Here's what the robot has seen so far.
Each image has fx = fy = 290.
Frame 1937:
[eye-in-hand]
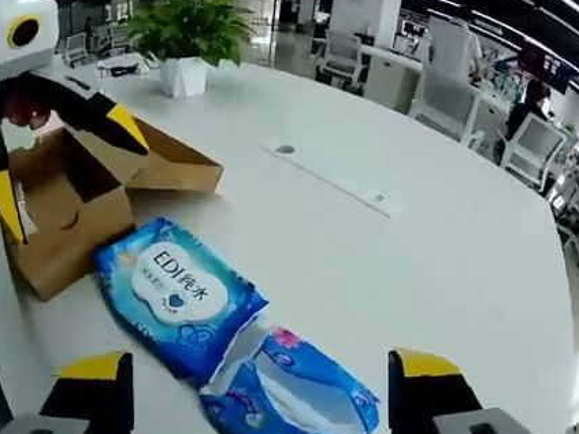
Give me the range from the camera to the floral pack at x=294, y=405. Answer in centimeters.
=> 17.5 cm
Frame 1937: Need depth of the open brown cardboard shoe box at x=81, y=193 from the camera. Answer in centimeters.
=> 39.3 cm
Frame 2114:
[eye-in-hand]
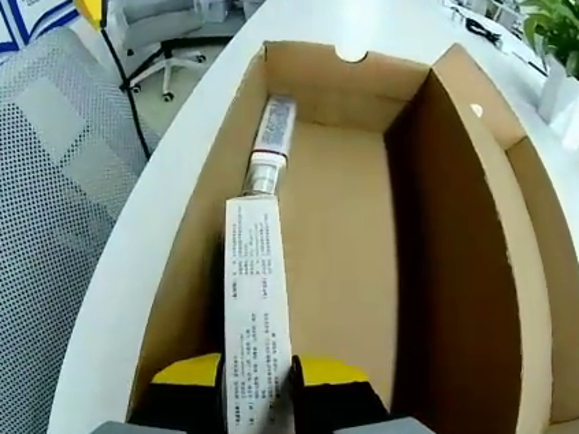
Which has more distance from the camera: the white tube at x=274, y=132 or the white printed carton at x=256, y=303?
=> the white tube
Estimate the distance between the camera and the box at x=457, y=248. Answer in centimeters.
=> 15.8 cm
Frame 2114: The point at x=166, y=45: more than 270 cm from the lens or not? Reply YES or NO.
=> NO
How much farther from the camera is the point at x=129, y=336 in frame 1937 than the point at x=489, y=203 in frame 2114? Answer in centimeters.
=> 11.0 cm
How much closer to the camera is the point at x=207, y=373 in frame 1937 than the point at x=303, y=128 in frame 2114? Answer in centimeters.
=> 7.2 cm
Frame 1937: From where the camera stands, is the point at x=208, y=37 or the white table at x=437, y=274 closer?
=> the white table at x=437, y=274
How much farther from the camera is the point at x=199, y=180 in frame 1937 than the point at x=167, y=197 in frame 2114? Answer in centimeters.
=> 15.0 cm
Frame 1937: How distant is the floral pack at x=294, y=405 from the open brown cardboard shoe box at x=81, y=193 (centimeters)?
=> 45.2 cm
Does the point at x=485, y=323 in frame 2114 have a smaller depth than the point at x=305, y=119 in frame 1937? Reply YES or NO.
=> YES
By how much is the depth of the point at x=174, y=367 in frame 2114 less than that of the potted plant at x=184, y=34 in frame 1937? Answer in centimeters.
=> 54.1 cm
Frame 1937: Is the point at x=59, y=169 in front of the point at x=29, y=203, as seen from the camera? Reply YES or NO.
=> NO
